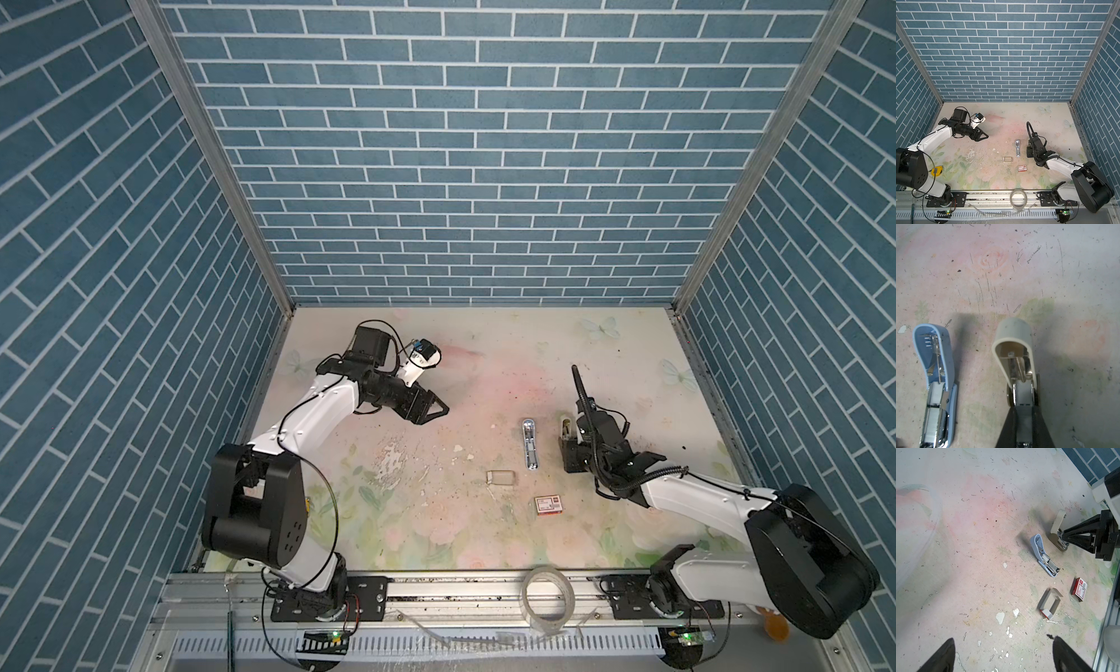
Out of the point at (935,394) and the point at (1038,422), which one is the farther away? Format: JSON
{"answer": "point at (935,394)"}

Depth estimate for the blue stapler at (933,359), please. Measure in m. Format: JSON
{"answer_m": 0.132}

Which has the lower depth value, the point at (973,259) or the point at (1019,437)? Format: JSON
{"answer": "point at (1019,437)"}

